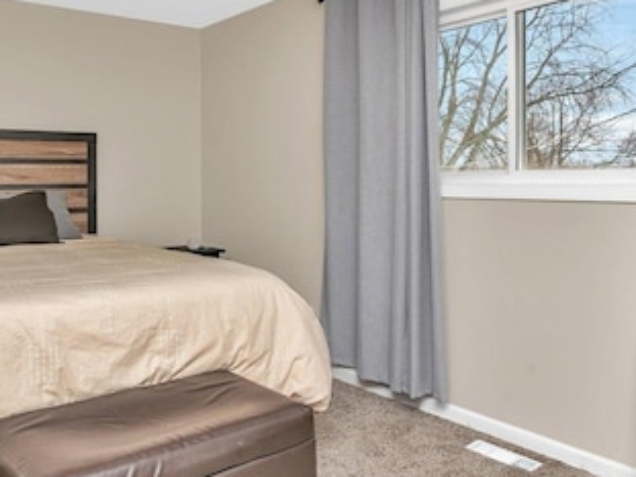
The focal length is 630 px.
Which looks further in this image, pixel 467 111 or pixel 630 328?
pixel 467 111

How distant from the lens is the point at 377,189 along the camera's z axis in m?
3.41

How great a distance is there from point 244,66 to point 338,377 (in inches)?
86.1

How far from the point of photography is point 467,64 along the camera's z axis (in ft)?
10.8

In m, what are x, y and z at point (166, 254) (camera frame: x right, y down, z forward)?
(-0.77, 0.08, 3.12)

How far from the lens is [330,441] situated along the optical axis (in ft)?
9.56

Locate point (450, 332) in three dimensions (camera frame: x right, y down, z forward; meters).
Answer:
(0.61, 0.44, 3.25)

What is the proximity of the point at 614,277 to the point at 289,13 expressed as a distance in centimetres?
243

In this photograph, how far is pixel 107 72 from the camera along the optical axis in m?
4.31

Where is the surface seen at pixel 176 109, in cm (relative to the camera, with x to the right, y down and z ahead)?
(-110, -100, 473)

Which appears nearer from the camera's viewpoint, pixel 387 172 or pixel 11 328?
pixel 11 328

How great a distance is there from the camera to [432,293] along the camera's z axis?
3.21 meters

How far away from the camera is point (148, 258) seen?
115 inches

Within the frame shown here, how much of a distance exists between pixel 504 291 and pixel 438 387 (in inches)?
22.3

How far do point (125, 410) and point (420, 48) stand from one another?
2175 millimetres

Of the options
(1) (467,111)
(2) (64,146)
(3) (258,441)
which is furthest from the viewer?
(2) (64,146)

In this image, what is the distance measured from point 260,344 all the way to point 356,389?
131 centimetres

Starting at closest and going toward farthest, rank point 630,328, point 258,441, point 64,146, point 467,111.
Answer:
1. point 258,441
2. point 630,328
3. point 467,111
4. point 64,146

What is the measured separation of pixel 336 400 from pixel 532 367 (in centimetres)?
100

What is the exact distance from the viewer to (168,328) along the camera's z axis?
2.17m

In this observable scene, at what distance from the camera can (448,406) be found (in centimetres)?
329

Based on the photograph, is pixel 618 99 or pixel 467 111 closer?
pixel 618 99

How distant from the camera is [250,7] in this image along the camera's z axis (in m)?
4.24
